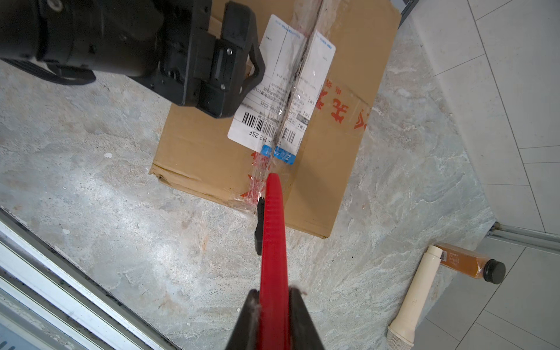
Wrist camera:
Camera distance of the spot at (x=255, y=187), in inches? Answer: 8.1 in
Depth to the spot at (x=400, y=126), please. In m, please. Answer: 0.416 m
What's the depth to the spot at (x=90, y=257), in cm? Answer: 27.7 cm
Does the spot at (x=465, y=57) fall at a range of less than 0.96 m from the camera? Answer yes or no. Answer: yes
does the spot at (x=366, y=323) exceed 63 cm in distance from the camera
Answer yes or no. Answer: no
